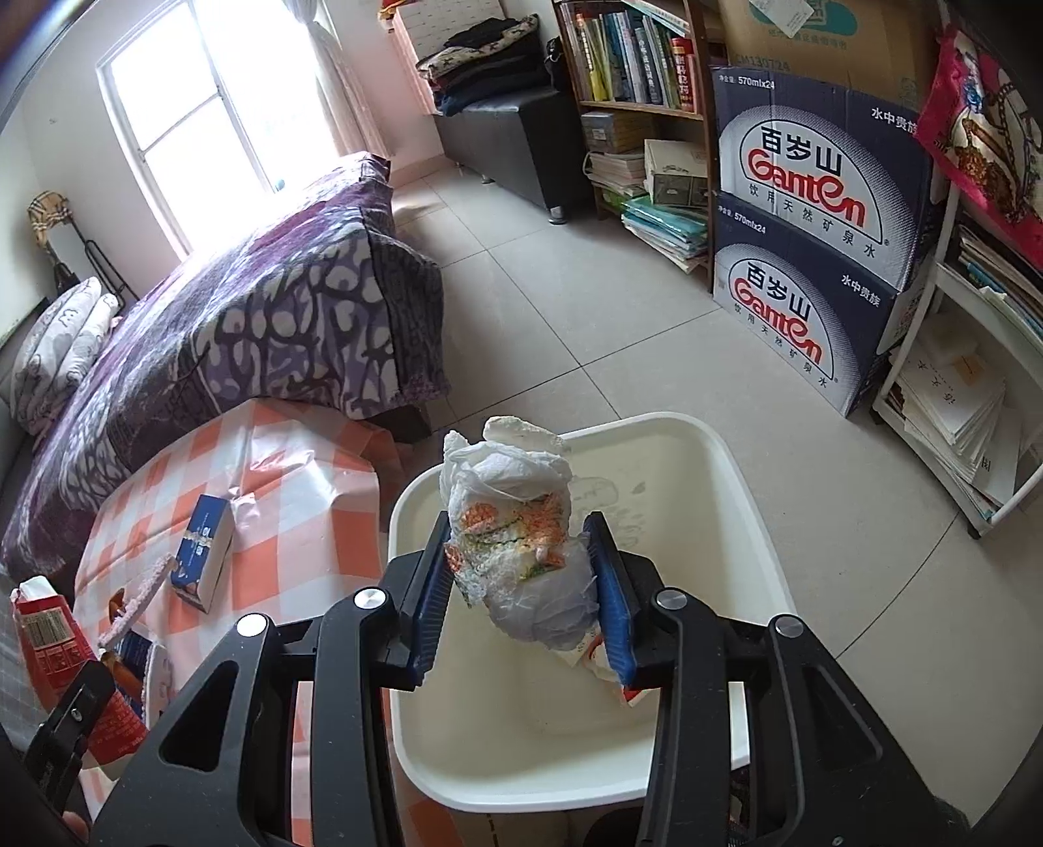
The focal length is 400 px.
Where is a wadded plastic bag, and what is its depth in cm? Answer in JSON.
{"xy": [512, 554], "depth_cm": 9.3}
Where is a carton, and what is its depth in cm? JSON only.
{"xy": [827, 316], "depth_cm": 43.8}
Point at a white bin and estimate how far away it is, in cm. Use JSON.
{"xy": [505, 728], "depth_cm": 28.5}
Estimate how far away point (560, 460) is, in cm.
10.6
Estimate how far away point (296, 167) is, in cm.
175.3
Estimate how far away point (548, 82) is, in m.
1.151
